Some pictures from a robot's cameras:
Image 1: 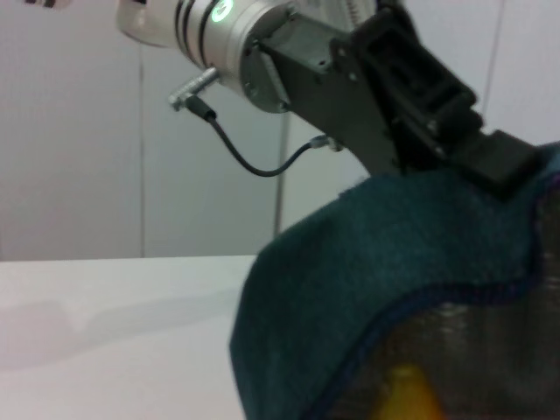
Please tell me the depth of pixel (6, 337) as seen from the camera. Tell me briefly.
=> 49.9 centimeters, roughly.
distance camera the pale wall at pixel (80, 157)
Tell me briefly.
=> The depth is 122.4 centimeters.
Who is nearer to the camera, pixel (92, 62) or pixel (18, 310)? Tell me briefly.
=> Pixel (18, 310) is closest.
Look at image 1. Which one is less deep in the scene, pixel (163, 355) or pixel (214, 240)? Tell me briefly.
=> Pixel (163, 355) sits closer.
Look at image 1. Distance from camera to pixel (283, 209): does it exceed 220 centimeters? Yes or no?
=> no
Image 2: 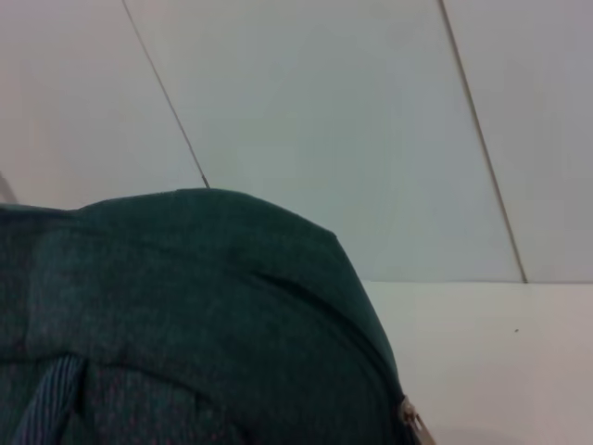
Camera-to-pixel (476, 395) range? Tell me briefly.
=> 38.9 centimeters from the camera.
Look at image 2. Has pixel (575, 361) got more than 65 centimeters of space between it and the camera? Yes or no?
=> no
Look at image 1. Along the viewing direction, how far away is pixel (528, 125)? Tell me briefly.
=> 52.5 centimeters.
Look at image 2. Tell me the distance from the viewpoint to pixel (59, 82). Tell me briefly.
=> About 79.5 centimeters from the camera.
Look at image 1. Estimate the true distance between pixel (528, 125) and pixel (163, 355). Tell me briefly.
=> About 41.5 centimeters apart.
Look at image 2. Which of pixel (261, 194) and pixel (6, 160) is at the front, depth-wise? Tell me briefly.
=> Pixel (261, 194) is in front.
